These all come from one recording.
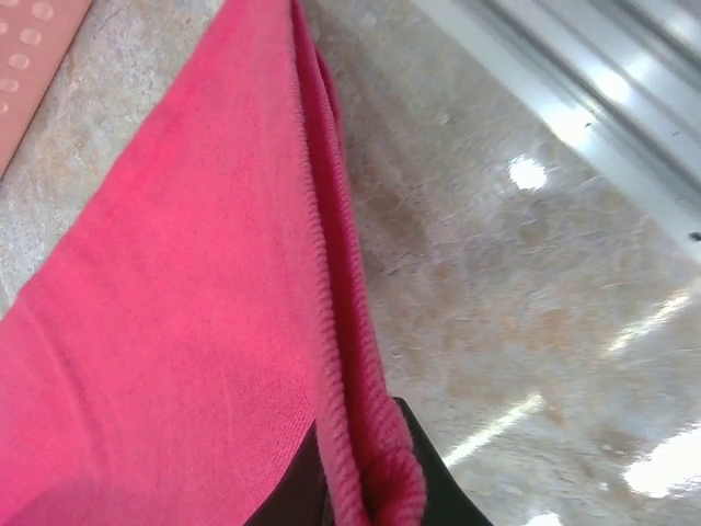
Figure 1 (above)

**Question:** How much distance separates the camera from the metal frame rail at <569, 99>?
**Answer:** 6 in

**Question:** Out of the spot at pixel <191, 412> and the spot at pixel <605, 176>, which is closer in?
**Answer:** The spot at pixel <605, 176>

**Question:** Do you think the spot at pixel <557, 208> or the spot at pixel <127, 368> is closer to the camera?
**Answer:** The spot at pixel <557, 208>

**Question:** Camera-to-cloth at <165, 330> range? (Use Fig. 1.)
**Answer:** 9 in

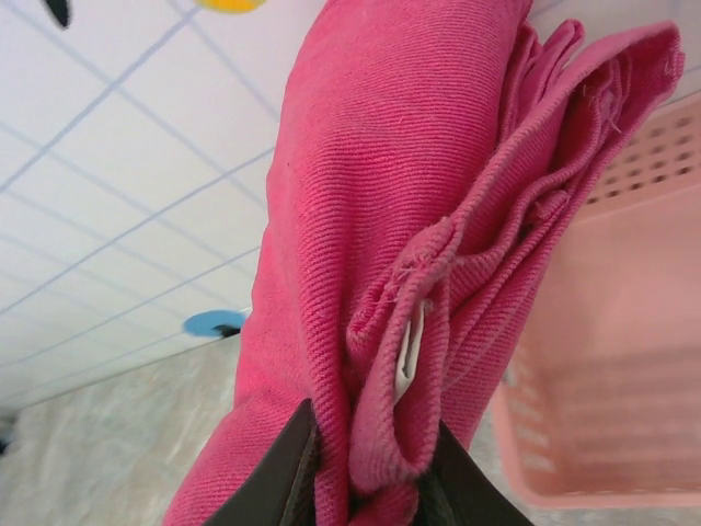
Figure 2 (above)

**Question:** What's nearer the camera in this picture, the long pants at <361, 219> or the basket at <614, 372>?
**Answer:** The long pants

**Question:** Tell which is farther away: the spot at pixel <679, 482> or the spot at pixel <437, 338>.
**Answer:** The spot at pixel <679, 482>

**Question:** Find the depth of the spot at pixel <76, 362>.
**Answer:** 24 in

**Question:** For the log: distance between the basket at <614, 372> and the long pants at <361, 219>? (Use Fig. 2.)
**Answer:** 10 in

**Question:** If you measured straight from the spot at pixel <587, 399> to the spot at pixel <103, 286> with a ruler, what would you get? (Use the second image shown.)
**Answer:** 17 in

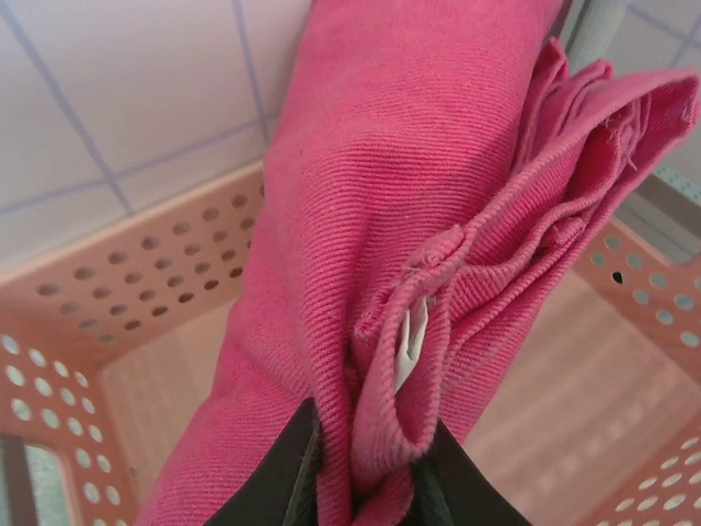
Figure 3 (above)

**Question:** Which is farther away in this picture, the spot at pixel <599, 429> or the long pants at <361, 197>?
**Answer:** The spot at pixel <599, 429>

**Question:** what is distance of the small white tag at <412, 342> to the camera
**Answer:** 3 in

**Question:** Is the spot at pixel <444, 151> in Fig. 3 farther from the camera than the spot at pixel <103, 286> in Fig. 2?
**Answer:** No

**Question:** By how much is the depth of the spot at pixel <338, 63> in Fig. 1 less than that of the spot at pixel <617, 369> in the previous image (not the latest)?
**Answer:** 4 in

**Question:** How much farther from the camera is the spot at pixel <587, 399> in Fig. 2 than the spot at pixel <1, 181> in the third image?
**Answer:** 5 in

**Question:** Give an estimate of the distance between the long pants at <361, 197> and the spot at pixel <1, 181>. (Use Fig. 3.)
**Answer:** 5 in

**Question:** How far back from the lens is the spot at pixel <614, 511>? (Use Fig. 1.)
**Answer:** 6 in

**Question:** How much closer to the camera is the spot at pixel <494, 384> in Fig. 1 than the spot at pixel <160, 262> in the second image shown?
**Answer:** 9 in

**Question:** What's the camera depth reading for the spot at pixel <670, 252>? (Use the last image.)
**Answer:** 8 in

